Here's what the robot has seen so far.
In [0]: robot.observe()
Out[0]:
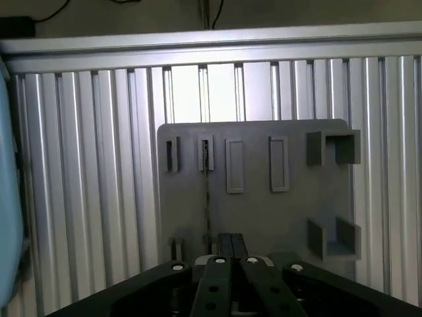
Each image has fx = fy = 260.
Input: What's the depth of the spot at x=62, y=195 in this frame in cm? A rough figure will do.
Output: 29 cm.
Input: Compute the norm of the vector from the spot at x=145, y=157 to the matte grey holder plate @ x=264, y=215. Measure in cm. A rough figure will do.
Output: 15 cm.
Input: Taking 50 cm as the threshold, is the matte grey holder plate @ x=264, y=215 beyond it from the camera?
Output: No.
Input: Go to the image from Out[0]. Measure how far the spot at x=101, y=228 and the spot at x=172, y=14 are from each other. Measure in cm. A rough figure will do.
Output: 111 cm.
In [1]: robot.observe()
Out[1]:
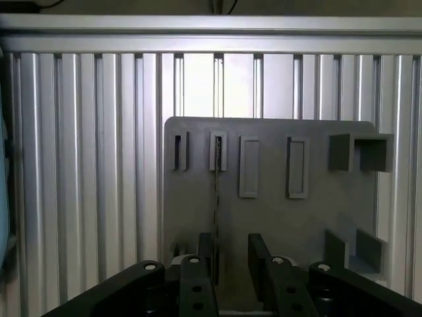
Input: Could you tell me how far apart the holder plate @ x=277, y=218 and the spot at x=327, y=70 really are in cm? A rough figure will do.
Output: 16 cm.
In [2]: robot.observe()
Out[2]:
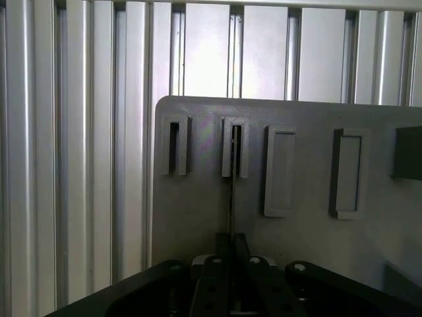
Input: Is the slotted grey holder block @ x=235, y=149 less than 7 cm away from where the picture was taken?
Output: No.
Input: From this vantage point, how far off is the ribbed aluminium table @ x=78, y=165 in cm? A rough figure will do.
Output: 18 cm.
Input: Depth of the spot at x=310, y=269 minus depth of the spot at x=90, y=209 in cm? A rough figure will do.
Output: -8 cm.
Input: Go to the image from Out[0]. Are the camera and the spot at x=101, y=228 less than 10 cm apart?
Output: No.
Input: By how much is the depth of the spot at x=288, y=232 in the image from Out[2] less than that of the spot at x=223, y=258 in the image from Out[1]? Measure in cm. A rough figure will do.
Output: 6 cm.
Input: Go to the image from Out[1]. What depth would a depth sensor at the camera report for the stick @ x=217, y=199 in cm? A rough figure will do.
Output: 25 cm.
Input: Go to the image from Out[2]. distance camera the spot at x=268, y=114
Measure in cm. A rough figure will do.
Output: 17 cm.
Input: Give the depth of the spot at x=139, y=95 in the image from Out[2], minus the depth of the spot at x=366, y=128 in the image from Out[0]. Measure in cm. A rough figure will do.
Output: -11 cm.
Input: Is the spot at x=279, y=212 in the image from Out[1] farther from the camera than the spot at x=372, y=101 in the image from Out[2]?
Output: Yes.
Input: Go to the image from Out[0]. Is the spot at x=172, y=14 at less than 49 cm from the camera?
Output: No.
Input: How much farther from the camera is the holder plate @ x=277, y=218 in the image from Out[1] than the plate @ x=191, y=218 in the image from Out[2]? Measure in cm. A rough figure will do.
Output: 8 cm.
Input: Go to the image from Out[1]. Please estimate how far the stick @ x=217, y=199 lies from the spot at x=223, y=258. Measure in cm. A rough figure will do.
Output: 6 cm.
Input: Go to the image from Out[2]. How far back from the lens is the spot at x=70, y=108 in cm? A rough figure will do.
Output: 18 cm.
